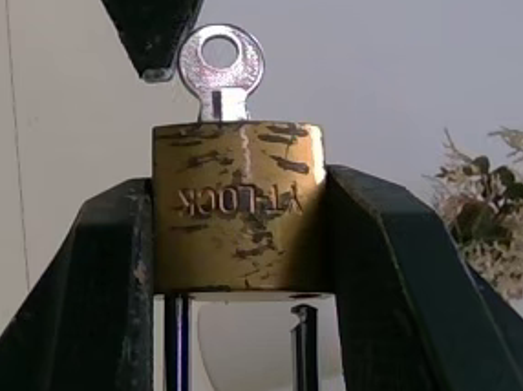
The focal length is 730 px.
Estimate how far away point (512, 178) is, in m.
0.62
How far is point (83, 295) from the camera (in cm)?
7.1
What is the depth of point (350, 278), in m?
0.09
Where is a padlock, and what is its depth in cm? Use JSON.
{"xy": [238, 185], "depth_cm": 9.6}
